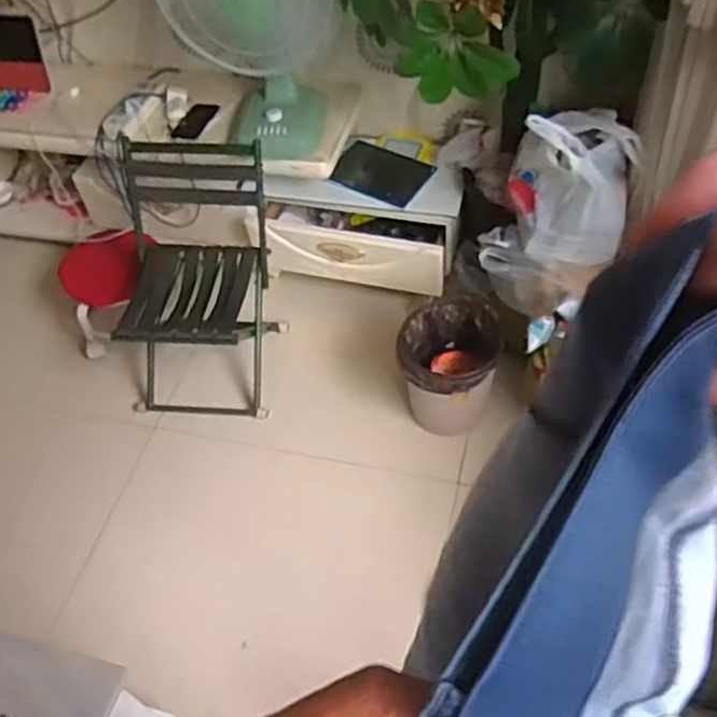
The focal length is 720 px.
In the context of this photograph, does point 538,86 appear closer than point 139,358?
Yes

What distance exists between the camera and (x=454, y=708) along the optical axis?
0.806ft

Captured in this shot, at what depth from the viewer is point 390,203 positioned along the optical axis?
2141mm

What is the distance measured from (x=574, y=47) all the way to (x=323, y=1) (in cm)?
58.6

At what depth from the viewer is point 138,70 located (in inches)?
90.58

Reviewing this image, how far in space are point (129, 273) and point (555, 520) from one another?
198.6cm

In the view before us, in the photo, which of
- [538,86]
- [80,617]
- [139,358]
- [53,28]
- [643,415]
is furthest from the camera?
[53,28]

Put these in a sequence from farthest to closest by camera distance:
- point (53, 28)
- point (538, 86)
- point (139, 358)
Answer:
point (53, 28) > point (139, 358) > point (538, 86)

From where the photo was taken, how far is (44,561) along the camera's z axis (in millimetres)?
1706

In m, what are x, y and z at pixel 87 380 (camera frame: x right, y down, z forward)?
(-0.776, 0.065, 2.085)

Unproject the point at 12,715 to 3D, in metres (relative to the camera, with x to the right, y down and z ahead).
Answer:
(-0.533, 0.551, 1.096)

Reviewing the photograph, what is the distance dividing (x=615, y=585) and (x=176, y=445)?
68.30 inches

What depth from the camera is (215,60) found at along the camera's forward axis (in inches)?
79.35

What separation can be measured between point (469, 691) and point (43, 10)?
2479mm

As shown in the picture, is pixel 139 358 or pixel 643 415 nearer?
pixel 643 415

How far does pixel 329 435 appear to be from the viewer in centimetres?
189.2

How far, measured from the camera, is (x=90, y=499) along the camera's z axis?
179.8cm

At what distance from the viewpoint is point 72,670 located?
112.4cm

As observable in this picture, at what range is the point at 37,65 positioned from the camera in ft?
7.17

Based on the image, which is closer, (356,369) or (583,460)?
(583,460)

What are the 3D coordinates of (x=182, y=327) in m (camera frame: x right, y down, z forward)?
(-0.422, -0.073, 1.746)

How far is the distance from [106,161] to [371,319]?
87.6 cm

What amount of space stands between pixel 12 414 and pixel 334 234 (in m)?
1.06
